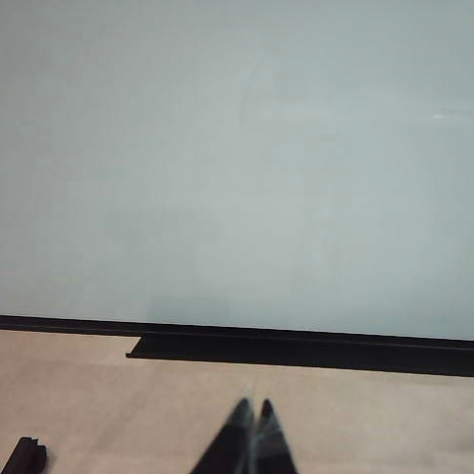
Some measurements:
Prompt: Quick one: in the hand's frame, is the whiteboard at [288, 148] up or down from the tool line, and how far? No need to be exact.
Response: It's 8 cm down.

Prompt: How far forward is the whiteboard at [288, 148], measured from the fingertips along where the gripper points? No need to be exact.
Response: Around 44 cm to go.

